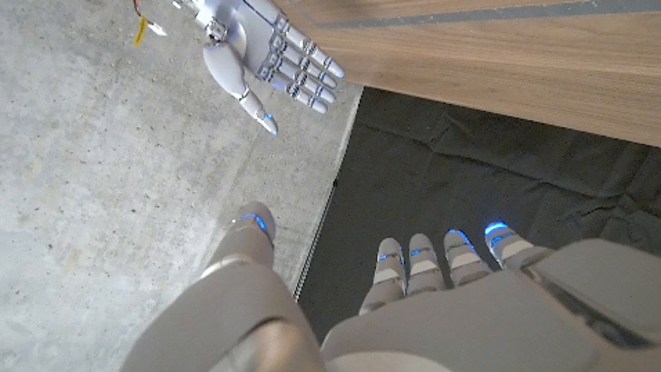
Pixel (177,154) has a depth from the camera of 86.2 centimeters.
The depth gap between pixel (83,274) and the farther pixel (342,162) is 29.8 centimeters.
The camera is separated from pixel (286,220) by 109.1 centimeters.
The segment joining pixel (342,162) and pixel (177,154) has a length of 52.4 centimeters.
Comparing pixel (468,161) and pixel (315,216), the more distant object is pixel (315,216).
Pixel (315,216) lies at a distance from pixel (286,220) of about 11.4 centimeters.
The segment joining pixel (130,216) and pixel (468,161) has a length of 88.0 centimeters.
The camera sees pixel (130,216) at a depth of 84.0 centimeters.
